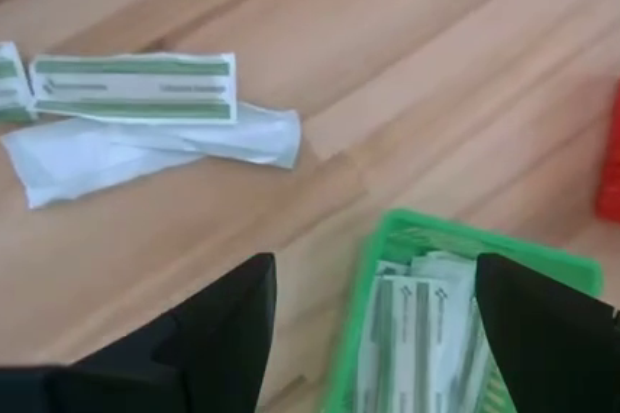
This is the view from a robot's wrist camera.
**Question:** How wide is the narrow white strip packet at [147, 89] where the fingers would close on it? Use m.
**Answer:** 0.029 m

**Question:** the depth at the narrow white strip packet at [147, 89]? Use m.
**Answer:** 0.209 m

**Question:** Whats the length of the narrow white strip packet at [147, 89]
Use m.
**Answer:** 0.086 m

